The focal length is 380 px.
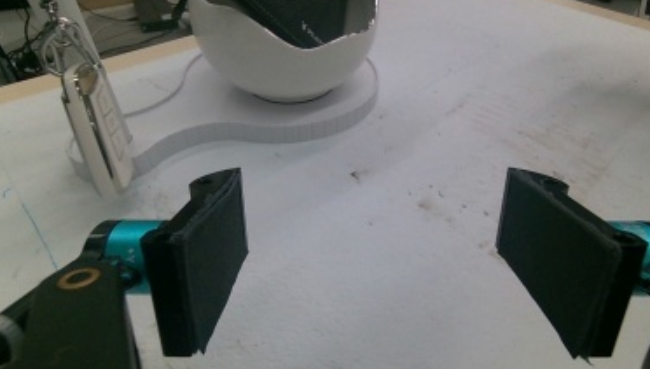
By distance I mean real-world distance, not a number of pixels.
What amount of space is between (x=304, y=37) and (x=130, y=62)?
0.247 m

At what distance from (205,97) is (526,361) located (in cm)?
27.5

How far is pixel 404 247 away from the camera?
21.5 centimetres

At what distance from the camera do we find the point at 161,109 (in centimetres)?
29.0

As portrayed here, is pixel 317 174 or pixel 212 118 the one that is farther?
pixel 212 118

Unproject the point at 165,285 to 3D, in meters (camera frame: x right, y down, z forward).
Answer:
(-0.030, 0.019, 0.072)

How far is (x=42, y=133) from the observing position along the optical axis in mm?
286

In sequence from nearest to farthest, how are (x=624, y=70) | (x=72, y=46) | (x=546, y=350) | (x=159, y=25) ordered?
(x=546, y=350), (x=72, y=46), (x=624, y=70), (x=159, y=25)

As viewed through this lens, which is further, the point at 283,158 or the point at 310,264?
the point at 283,158

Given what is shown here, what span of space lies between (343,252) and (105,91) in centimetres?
16.8

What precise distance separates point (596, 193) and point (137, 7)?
7.565ft

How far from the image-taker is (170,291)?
72mm

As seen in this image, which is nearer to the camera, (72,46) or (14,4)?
(72,46)

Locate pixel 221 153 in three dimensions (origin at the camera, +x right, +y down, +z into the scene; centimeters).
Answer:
(-7.4, -2.2, 27.4)

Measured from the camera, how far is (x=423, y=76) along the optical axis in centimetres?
36.4

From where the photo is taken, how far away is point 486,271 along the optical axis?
0.203 metres

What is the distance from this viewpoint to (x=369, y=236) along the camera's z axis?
0.723 ft

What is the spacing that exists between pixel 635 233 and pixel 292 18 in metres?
0.221

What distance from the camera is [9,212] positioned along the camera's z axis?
231 millimetres

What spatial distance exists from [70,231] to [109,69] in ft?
0.770

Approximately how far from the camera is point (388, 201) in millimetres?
241

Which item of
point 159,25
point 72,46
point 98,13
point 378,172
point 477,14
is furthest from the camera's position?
point 98,13

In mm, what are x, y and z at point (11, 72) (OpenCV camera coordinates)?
(-1049, -375, 1308)
